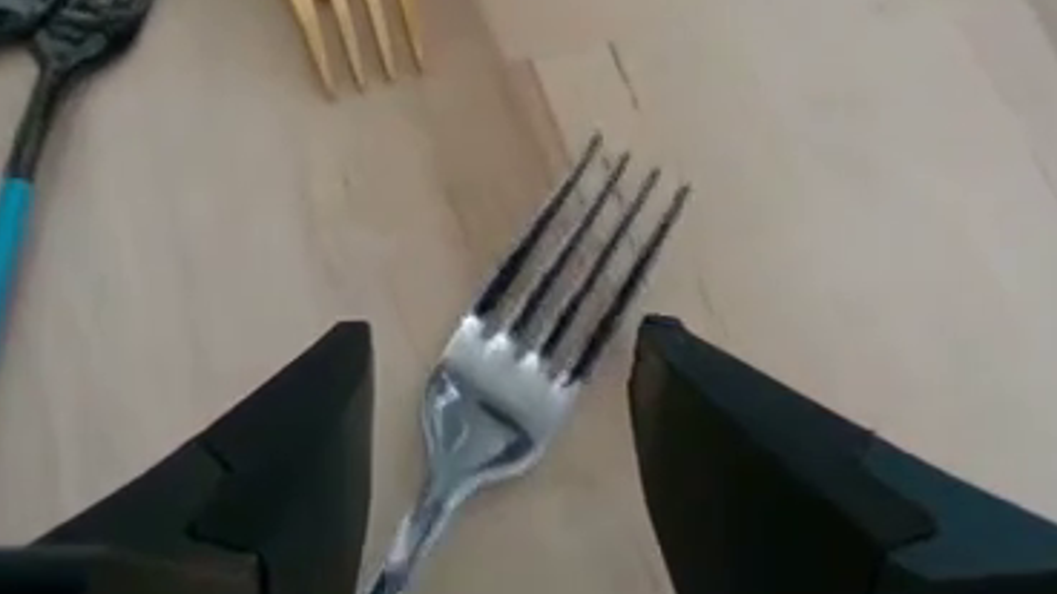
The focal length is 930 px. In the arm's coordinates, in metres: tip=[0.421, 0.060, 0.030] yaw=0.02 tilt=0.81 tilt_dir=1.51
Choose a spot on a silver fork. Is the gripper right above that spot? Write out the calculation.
Silver fork: at (535, 311)
Spot straight below the gripper: (476, 419)
Offset right in the picture ≈ 0.010 m
Offset up in the picture ≈ 0.018 m
Picture right, in the arm's axes = (cos(yaw), sin(yaw)) = (cos(0.02), sin(0.02)) = (1.000, 0.020)
Picture up, in the arm's axes = (-sin(yaw), cos(yaw)) = (-0.020, 1.000)
Move = offset right · picture right + offset up · picture up = 0.010 · (1.000, 0.020) + 0.018 · (-0.020, 1.000) = (0.010, 0.018) m
New position = tip + move = (0.421, 0.060) + (0.010, 0.018) = (0.431, 0.078) m
Distance to move = √(0.010² + 0.018²) = 0.021 m
Lined up (within 0.02 m)? 0.021 ≥ 0.02, so no
